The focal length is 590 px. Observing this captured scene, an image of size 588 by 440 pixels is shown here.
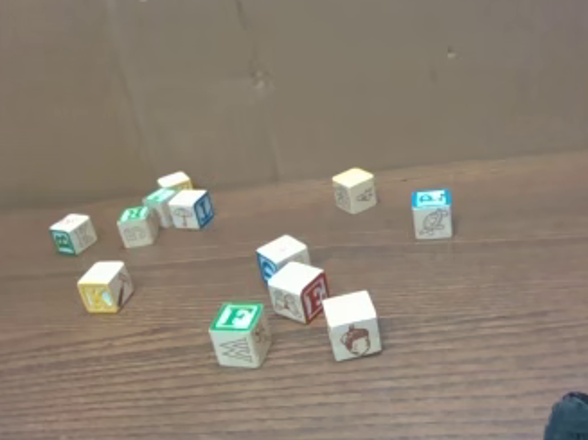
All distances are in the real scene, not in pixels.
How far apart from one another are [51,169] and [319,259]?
0.41 meters

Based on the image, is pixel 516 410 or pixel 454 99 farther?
pixel 454 99

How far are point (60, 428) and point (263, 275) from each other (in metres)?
0.18

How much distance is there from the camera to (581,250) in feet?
1.44

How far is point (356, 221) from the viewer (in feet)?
1.77

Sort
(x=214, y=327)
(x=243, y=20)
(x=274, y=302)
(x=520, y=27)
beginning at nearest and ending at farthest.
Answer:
1. (x=214, y=327)
2. (x=274, y=302)
3. (x=520, y=27)
4. (x=243, y=20)

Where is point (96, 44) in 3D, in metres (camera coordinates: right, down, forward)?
(-0.215, -0.192, 0.620)

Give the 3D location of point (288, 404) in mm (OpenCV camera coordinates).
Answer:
(-4, 111, 353)

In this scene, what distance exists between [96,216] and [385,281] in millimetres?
373

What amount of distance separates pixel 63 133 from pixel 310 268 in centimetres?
41.3

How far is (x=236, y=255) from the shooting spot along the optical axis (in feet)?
1.73

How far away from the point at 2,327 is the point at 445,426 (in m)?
0.37

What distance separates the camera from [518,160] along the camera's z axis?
0.59 metres

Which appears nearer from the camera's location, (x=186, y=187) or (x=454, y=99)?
(x=454, y=99)

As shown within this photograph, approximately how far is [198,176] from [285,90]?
150mm

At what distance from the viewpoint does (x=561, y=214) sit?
0.49m

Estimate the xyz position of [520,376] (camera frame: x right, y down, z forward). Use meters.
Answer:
(0.129, 0.089, 0.340)

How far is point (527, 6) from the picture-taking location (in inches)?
21.05

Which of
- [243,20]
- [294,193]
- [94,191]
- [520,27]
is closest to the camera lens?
[520,27]

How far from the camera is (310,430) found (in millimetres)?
333

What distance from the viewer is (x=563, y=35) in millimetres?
542

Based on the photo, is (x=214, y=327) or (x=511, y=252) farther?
(x=511, y=252)

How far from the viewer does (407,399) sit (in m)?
0.34
